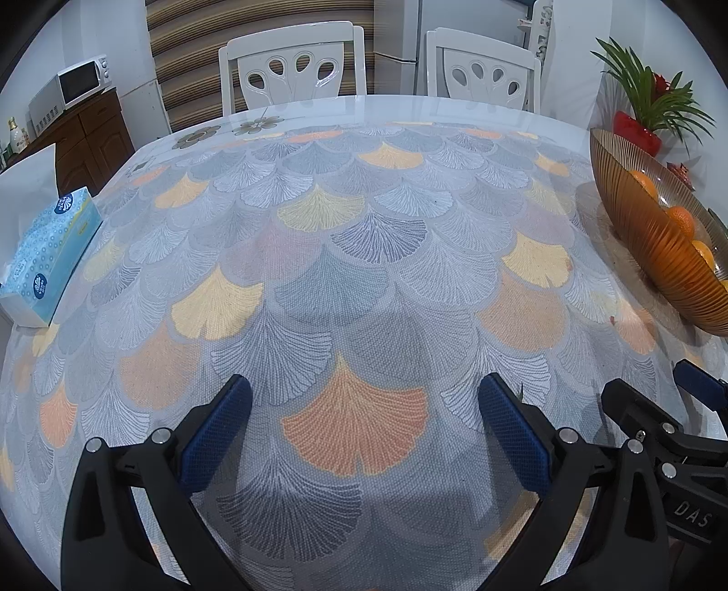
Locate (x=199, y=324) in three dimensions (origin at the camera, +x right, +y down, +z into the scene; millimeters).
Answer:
(-85, 13, 127)

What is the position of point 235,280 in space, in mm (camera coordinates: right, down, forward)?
(-71, -11, 144)

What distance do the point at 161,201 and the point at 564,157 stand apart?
46.5 centimetres

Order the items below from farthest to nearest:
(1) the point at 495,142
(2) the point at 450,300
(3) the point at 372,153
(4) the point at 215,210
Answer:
(1) the point at 495,142
(3) the point at 372,153
(4) the point at 215,210
(2) the point at 450,300

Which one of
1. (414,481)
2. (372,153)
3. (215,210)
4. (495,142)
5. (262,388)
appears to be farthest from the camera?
(495,142)

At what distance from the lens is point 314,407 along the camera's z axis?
4.18 inches

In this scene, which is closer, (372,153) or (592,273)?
(592,273)

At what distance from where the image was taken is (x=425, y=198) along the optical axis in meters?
0.186

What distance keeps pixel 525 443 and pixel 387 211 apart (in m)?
0.153

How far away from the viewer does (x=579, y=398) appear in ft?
0.336

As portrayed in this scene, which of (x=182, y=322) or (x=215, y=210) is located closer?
(x=182, y=322)

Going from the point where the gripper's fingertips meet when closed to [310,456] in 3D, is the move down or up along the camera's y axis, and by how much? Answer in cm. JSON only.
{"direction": "down", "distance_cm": 2.5}

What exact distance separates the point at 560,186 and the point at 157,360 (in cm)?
35.1

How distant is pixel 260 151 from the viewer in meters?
0.225

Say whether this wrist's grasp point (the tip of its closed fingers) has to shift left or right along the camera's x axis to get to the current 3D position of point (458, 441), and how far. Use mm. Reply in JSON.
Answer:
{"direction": "right", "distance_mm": 38}

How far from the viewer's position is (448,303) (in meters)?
0.136

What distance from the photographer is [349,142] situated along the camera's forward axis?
0.233 meters

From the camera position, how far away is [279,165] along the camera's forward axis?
21.0cm

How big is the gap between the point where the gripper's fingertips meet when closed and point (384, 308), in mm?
32

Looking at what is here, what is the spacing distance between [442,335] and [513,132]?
1.272 feet

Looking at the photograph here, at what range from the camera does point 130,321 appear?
0.126 meters

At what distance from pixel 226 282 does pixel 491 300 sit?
14.3 cm

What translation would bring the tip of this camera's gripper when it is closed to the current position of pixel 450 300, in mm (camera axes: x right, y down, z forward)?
(43, -34, 6)

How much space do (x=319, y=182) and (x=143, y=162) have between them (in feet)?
1.229

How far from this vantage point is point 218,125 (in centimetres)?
36.3

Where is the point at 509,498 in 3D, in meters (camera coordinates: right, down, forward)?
(0.058, 0.079, 0.080)

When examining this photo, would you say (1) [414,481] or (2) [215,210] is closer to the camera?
(1) [414,481]
